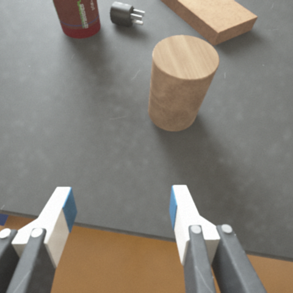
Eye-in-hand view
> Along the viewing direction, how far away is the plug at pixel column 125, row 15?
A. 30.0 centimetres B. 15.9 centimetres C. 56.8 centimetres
A
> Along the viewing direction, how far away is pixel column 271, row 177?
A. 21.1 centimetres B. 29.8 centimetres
A
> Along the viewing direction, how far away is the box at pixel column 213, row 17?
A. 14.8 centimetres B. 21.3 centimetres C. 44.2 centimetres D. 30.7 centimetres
D
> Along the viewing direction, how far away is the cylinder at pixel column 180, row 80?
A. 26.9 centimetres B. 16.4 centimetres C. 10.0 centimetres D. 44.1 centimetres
B
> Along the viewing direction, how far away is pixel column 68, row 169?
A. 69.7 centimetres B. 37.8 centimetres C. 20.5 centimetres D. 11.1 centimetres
C
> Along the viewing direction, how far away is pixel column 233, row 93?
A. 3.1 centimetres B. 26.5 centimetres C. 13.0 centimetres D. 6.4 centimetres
B
